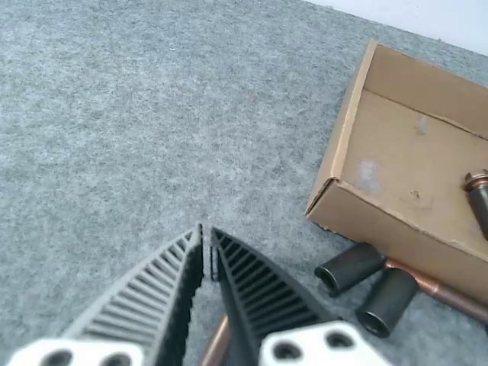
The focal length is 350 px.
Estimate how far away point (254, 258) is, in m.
0.114
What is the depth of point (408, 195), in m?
0.261
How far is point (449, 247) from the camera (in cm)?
17.7
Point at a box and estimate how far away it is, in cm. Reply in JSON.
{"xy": [409, 136], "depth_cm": 30.4}
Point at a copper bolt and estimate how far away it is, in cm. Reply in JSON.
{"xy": [431, 286], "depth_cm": 19.9}
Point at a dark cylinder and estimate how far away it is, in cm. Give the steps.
Position in the image: (356, 263)
Opposite edges: (341, 253), (358, 281)
Size in pixels = sqrt((358 - 341)^2 + (281 - 253)^2) = 33 px
Real size ≈ 1.7 cm
Distance from the camera = focal length * real size / size in pixels = 350 * 1.7 / 33 = 18.0 cm
